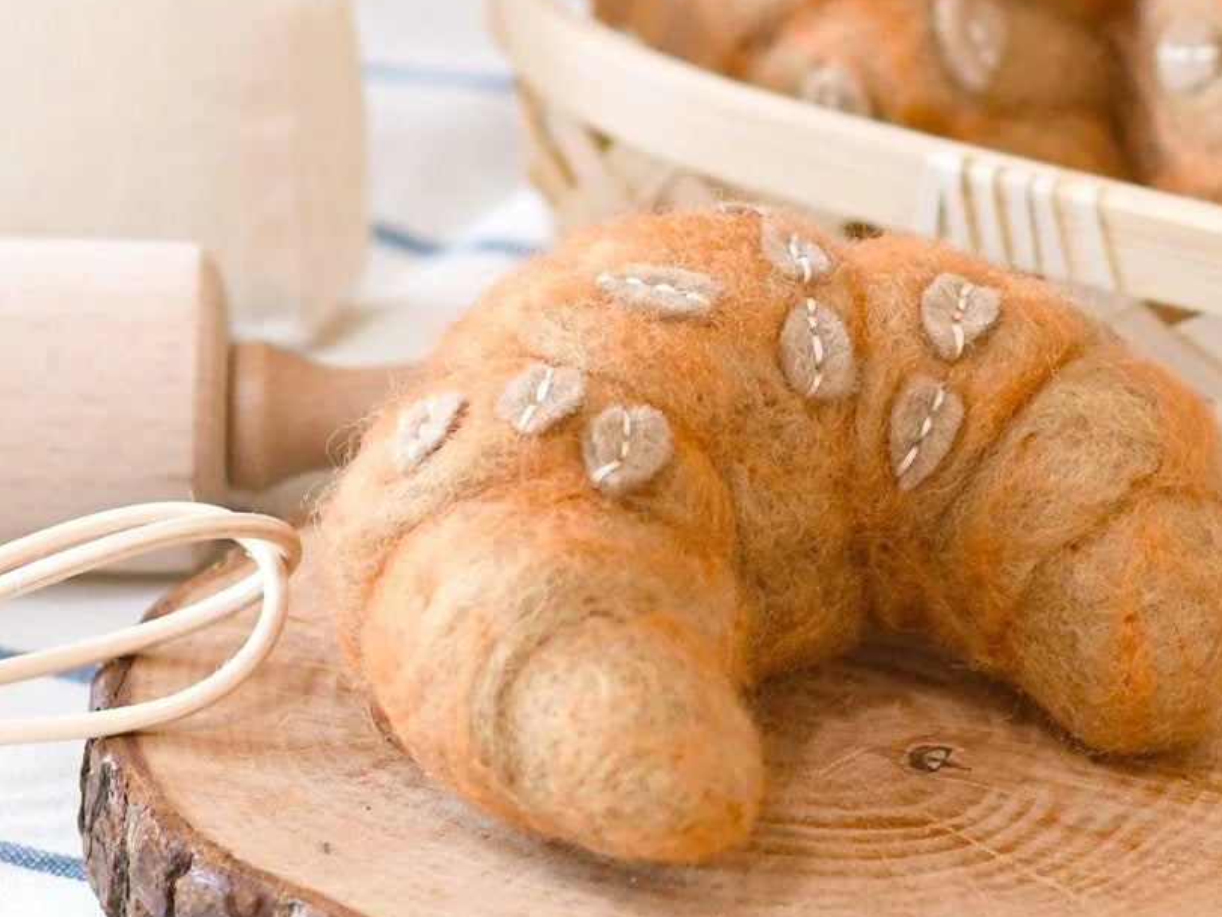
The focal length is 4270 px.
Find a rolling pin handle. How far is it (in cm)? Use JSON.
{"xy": [293, 412], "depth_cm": 50.2}
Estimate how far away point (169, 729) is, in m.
0.431
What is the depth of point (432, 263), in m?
0.602
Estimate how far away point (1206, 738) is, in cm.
44.0
